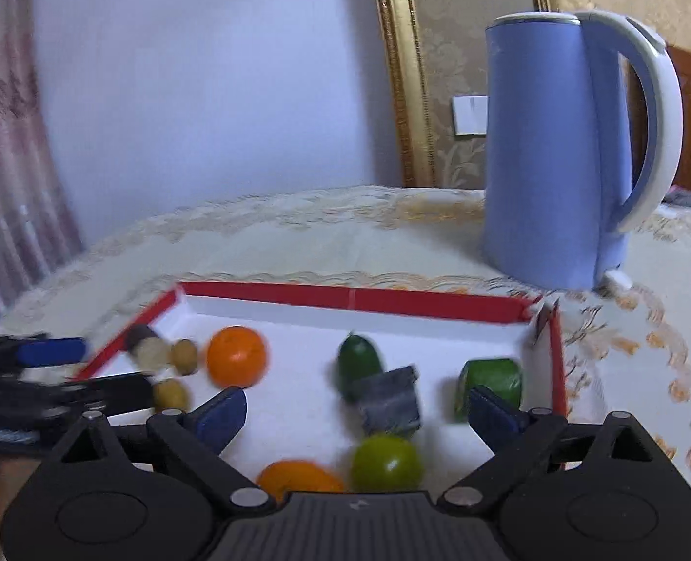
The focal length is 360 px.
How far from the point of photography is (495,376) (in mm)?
169

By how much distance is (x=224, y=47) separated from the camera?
799mm

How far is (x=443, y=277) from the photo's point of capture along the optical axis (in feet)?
1.060

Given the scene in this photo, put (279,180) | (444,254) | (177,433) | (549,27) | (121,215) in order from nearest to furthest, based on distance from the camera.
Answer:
(177,433), (549,27), (444,254), (279,180), (121,215)

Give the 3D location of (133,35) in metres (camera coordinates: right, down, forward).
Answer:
(-0.648, -0.760, 0.786)

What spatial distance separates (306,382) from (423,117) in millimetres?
685

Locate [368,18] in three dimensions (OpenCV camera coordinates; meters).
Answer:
(0.050, -0.636, 0.717)

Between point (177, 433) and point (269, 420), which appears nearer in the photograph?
point (177, 433)

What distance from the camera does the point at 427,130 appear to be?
745mm

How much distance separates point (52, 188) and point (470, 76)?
1438 mm

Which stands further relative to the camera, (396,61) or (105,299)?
(396,61)

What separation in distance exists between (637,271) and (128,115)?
50.02 inches

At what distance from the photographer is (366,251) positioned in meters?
0.391

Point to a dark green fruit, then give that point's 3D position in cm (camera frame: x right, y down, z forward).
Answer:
(359,363), at (0.7, 4.6, 19.9)

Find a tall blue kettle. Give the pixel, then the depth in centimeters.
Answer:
(566, 149), 22.4 centimeters

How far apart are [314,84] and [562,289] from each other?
31.22 inches

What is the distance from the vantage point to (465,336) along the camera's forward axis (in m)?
0.235

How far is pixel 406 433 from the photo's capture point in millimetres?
157

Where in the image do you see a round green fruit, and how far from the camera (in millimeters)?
(385, 463), 135 millimeters

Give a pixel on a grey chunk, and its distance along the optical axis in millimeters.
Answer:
[390,405], 163 millimeters

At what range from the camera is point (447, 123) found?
0.740 metres
